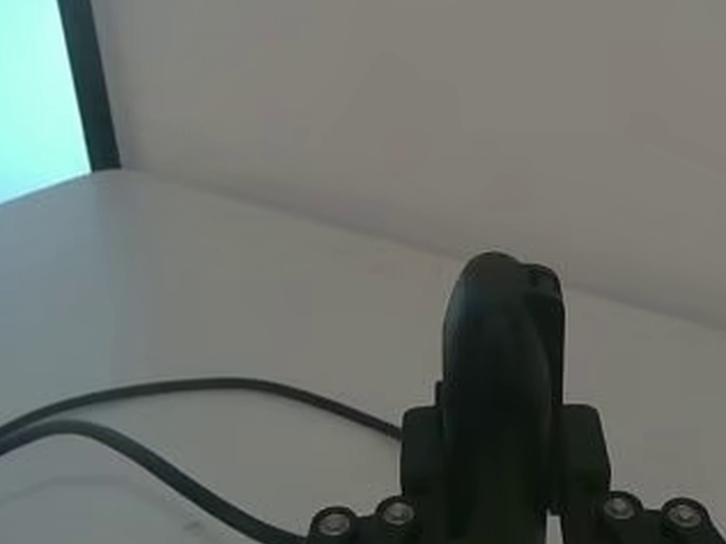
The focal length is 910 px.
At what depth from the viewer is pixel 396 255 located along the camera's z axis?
0.54 m

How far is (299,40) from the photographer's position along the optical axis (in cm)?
56.2

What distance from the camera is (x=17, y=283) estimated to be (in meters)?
0.56

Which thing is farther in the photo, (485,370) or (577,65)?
(577,65)

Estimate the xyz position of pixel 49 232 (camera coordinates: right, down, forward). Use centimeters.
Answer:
(-20.6, -2.6, 62.4)

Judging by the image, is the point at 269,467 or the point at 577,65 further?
the point at 577,65

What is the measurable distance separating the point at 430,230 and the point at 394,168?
44mm

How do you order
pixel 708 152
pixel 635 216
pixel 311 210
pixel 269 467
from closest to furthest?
pixel 269 467 < pixel 708 152 < pixel 635 216 < pixel 311 210

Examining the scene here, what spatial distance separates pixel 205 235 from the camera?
59.3 centimetres

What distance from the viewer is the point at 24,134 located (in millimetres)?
952

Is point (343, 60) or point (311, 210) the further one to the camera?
point (311, 210)

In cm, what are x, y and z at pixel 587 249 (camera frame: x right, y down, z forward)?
(12.1, -1.2, 48.0)

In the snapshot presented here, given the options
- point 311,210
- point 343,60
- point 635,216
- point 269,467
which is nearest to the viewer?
point 269,467

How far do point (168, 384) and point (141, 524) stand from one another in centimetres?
9.2

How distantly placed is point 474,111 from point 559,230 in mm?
80

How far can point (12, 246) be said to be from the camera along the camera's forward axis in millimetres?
609

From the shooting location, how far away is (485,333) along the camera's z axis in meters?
0.15

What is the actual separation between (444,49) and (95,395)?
9.86 inches

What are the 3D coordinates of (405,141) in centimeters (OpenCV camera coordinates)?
(2.6, -7.8, 53.6)

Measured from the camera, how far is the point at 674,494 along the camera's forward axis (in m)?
0.32

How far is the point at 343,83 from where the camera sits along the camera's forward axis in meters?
0.55

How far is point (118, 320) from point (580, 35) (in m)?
0.28

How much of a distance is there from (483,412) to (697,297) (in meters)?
0.33
